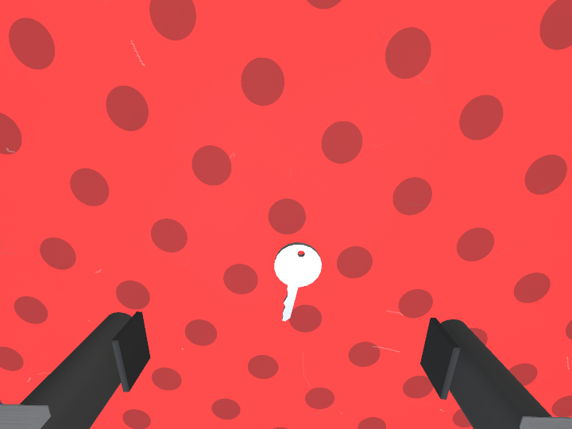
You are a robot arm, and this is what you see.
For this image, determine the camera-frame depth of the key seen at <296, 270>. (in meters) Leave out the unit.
0.140
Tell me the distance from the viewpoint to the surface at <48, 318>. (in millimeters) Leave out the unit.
156
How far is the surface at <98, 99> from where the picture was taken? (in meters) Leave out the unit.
0.119
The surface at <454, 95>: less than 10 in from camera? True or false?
true
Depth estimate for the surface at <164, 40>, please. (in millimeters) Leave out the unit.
112
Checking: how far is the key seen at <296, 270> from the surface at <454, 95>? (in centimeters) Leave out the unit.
11.5
